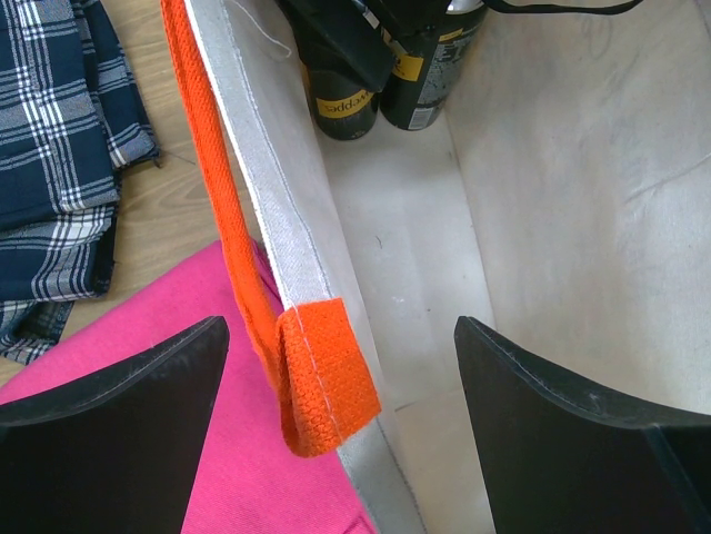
**Question:** How far forward of the tool tip is the can @ (x=428, y=67), along the tool axis? Report lengths in inches.
**Answer:** 8.7

**Question:** In image terms, is the can @ (x=428, y=67) left of the end effector?
**Answer:** No.

**Question:** Is the magenta cloth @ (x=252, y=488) less than 16 inches from the gripper's fingertips?
**Answer:** Yes.

